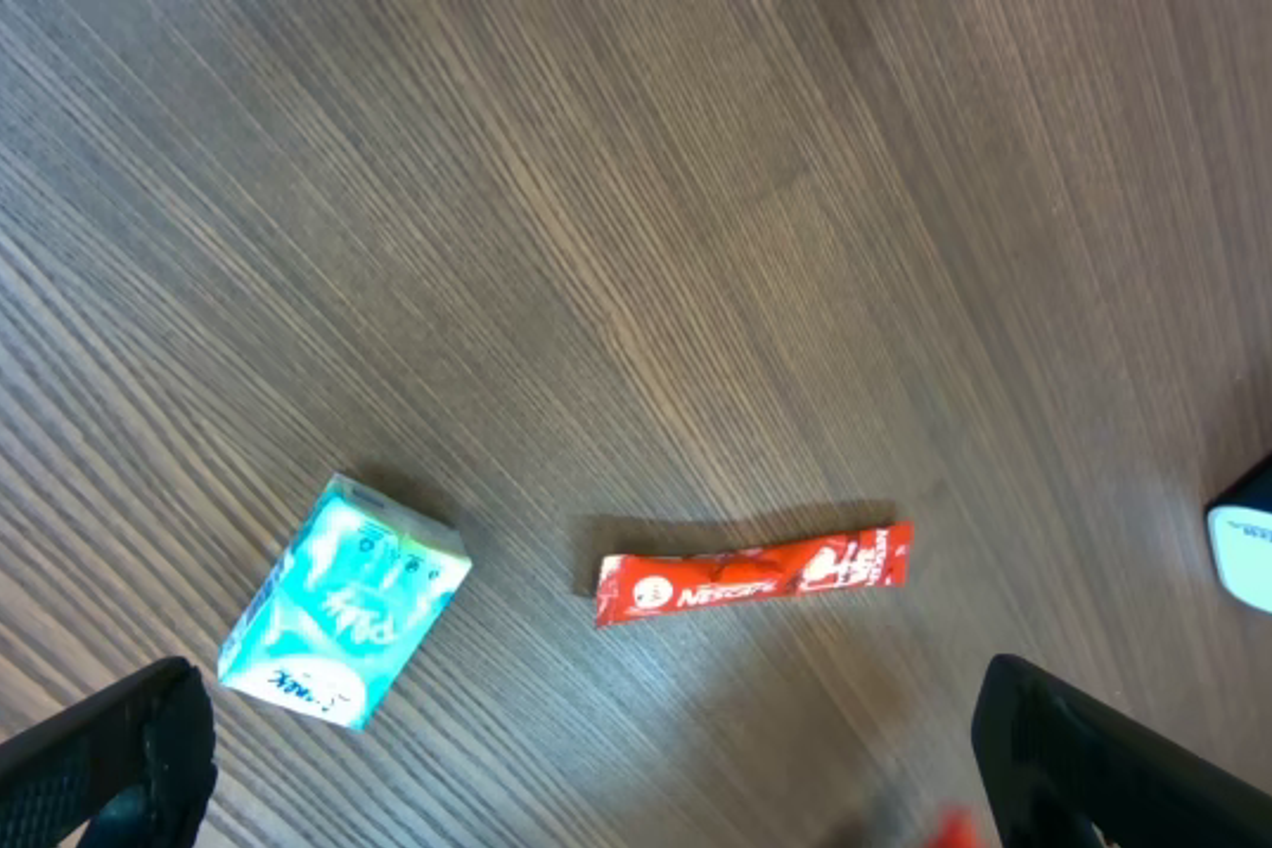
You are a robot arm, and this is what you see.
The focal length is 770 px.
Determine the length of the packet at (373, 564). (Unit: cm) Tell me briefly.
The length of the packet at (373, 564) is about 7.4 centimeters.
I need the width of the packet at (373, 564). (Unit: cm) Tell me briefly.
The breadth of the packet at (373, 564) is about 5.3 centimeters.
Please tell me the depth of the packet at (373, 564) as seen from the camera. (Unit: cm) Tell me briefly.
The distance from the camera to the packet at (373, 564) is 24.4 centimeters.
